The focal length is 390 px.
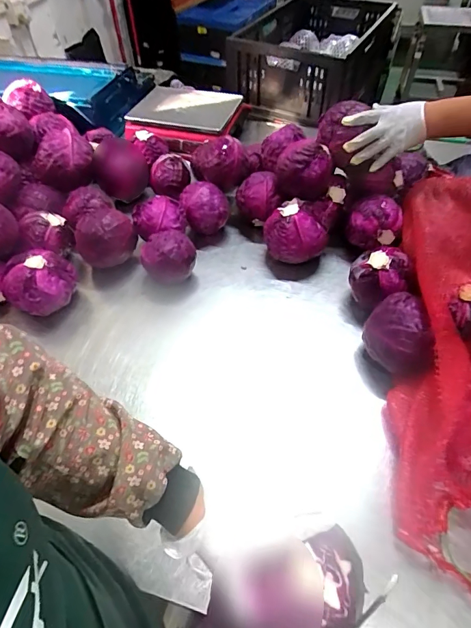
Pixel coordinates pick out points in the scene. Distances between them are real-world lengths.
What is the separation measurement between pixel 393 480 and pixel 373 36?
1.360 m

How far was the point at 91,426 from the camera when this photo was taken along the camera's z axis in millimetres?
383

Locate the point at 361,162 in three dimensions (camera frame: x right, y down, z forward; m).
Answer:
(0.260, -0.312, 0.803)

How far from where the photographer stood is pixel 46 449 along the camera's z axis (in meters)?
0.365

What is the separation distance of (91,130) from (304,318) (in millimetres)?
817

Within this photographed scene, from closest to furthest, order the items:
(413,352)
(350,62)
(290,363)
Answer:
(413,352) → (290,363) → (350,62)

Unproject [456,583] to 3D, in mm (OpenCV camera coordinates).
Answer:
(283, 345, 509)

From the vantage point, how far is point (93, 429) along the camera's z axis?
1.256ft

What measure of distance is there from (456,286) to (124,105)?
46.28 inches

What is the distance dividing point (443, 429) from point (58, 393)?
18.80 inches

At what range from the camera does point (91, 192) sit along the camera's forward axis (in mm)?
904

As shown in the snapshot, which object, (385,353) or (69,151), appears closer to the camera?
(385,353)

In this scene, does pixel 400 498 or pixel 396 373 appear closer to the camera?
pixel 400 498

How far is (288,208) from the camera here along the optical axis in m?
0.818

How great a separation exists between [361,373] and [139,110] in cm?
97.6

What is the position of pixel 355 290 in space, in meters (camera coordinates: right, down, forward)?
(0.236, -0.047, 0.774)

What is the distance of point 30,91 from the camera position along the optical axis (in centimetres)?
103.8

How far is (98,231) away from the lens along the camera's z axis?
0.812 metres

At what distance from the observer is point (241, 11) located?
217.3 cm

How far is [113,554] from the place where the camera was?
1.745ft

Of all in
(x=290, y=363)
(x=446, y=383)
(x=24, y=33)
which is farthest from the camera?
(x=24, y=33)

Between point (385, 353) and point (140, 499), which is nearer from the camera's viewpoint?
point (140, 499)

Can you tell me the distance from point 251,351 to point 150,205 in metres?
0.381
